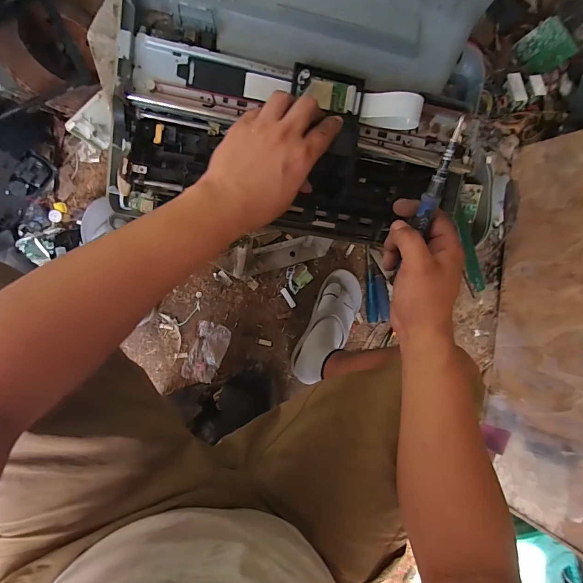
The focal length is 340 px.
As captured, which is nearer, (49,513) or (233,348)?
(49,513)

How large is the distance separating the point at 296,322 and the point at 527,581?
2.926ft

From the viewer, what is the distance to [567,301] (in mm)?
759

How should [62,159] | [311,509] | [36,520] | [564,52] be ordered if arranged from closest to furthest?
[36,520] → [311,509] → [62,159] → [564,52]

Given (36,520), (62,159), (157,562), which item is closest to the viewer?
(157,562)

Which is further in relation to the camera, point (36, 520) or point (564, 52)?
point (564, 52)

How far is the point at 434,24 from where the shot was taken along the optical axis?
0.36 meters

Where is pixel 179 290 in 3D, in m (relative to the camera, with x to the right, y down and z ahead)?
(-0.260, -0.002, 0.787)

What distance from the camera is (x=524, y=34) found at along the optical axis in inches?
33.91

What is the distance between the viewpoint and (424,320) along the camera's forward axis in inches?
11.26

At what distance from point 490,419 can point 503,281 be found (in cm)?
36.6

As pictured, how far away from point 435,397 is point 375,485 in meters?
0.12

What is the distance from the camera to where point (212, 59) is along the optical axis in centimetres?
36.0

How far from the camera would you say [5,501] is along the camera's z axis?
0.954 feet

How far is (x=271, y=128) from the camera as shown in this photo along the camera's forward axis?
28.8cm

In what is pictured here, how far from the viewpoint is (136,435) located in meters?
0.35

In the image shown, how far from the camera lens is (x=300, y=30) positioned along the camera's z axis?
0.35 meters

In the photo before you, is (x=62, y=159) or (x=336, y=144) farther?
(x=62, y=159)

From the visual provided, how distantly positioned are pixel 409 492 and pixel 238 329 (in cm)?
56.0

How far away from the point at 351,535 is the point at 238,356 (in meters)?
0.51

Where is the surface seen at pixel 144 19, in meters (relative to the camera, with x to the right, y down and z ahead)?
(-0.172, -0.318, 0.407)

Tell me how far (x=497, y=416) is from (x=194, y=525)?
845mm

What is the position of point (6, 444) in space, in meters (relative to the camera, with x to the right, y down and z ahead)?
(-0.174, 0.093, 0.205)
